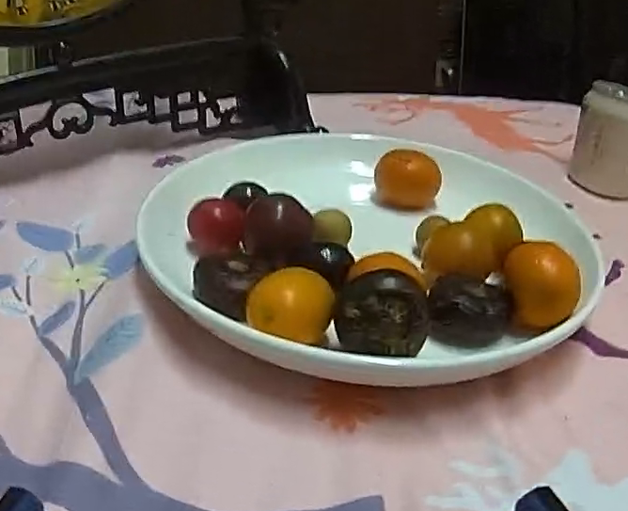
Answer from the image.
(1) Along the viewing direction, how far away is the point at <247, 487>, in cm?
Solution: 19.6 cm
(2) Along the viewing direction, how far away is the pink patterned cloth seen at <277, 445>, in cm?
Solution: 21.4 cm
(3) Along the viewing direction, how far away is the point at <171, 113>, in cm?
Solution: 46.4 cm
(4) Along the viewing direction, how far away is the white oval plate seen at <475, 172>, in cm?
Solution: 39.6 cm
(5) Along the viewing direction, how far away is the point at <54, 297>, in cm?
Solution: 29.2 cm
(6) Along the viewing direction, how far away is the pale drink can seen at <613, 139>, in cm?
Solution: 42.8 cm
